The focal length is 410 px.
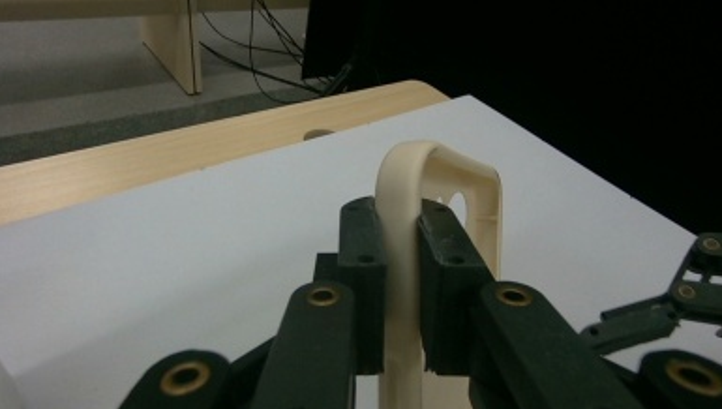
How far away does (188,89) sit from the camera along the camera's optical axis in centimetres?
166.0

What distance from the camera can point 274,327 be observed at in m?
0.267

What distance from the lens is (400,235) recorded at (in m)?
0.099

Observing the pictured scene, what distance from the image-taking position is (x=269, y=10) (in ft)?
5.280

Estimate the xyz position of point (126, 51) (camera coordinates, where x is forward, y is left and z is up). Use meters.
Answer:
(1.838, 1.067, 0.697)

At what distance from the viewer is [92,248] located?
0.282m

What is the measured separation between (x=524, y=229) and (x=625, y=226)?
121mm

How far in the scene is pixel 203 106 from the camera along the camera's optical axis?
1629 mm

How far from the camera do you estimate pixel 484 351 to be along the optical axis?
7.1cm

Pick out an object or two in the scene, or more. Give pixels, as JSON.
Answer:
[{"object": "phone case", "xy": [451, 181]}]

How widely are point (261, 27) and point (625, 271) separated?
2.109 metres

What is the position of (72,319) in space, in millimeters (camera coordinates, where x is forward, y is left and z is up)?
(242, 173, -69)

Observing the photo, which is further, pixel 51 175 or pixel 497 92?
pixel 497 92

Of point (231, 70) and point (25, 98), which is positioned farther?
point (231, 70)

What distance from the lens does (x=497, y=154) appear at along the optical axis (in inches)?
18.70

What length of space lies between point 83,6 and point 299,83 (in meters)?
0.846

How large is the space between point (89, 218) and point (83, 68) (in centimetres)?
176.4

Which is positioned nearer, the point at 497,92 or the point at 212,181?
the point at 212,181
